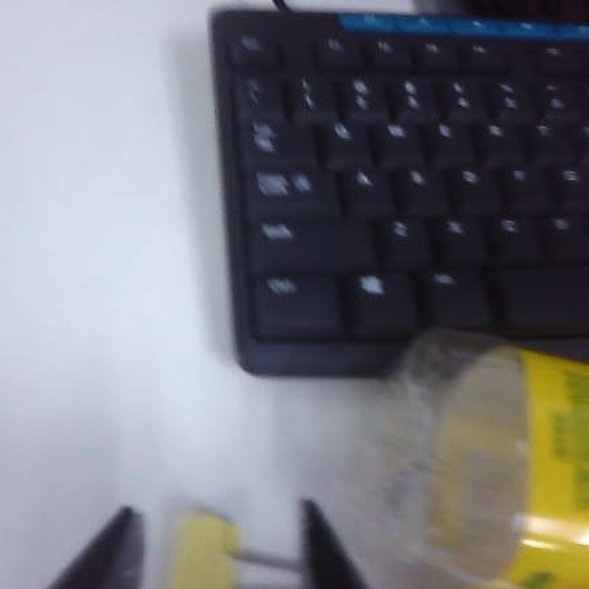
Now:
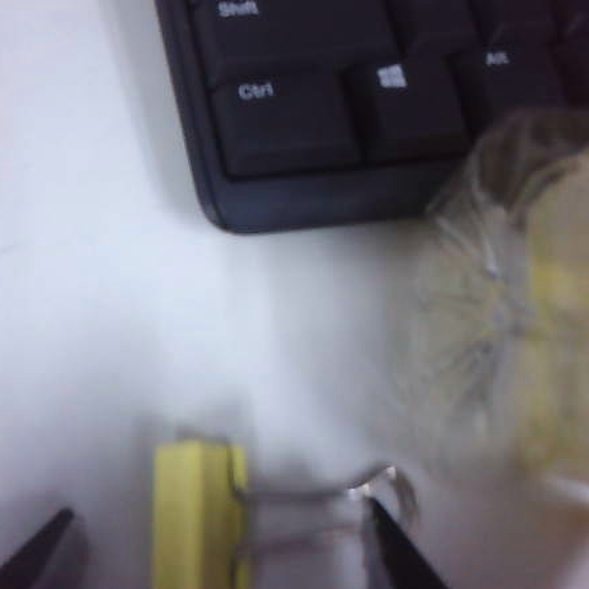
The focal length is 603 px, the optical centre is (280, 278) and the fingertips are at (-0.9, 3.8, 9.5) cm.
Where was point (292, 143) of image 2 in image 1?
[300, 321]
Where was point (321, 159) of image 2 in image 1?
[319, 333]
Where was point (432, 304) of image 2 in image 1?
[381, 440]
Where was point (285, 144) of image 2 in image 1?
[296, 321]
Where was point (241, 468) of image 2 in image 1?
[235, 538]
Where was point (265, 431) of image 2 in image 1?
[256, 515]
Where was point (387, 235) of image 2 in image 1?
[359, 387]
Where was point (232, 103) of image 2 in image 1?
[264, 290]
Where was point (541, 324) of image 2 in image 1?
[432, 466]
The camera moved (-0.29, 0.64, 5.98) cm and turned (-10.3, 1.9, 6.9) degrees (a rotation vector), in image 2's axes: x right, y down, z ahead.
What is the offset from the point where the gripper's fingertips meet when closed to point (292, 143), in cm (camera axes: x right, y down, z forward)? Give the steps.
Match in image 1: (300, 321)
Lens distortion: small
Corrected for the turn = (300, 321) rotated by (10.3, -1.9, -6.9) degrees = (279, 211)
Parallax in y = 211 − 143 = 68 px
Pixels from centre = 211 − 278 = -67 px
Depth = (focal length × move down − pixels from centre × move ahead) ÷ parallax = (603 × 0.64 − (-67) × 5.98) ÷ 68 = (385.92 − (-400.66)) ÷ 68 = 786.58 ÷ 68 = 11.6 cm
Right of the camera = (x − centre x) × depth ÷ focal length = (292 − 280) × 11.6 ÷ 603 = 0.2 cm
Down from the camera = (y − centre y) × depth ÷ focal length = (143 − 278) × 11.6 ÷ 603 = -2.6 cm
From the fingertips = (right, down, depth) − fingertips = (0.2, -2.6, 11.6) − (-0.9, 3.8, 9.5) = (1.1, -6.4, 2.1) cm
Would the fingertips close on that exact spot? no
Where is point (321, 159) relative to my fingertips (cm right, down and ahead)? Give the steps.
Match in image 1: (319, 333)
Lens distortion: small
Corrected for the turn = (319, 333) rotated by (10.3, -1.9, -6.9) degrees = (299, 221)
Parallax in y = 221 − 159 = 62 px
Pixels from centre = 221 − 278 = -57 px
Depth = (focal length × move down − pixels from centre × move ahead) ÷ parallax = (603 × 0.64 − (-57) × 5.98) ÷ 62 = (385.92 − (-340.86)) ÷ 62 = 726.78 ÷ 62 = 11.7 cm
Right of the camera = (x − centre x) × depth ÷ focal length = (321 − 280) × 11.7 ÷ 603 = 0.8 cm
Down from the camera = (y − centre y) × depth ÷ focal length = (159 − 278) × 11.7 ÷ 603 = -2.3 cm
From the fingertips = (right, down, depth) − fingertips = (0.8, -2.3, 11.7) − (-0.9, 3.8, 9.5) = (1.7, -6.1, 2.2) cm
Would the fingertips close on that exact spot? no
